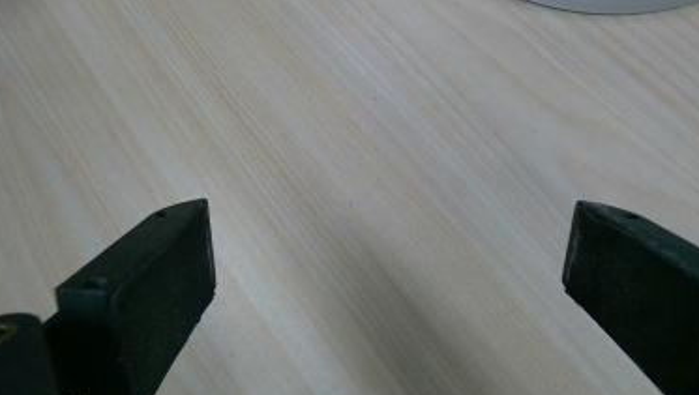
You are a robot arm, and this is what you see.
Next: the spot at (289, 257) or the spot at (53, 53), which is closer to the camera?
the spot at (289, 257)

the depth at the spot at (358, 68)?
around 18.1 centimetres

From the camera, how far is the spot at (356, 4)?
around 18.9 centimetres

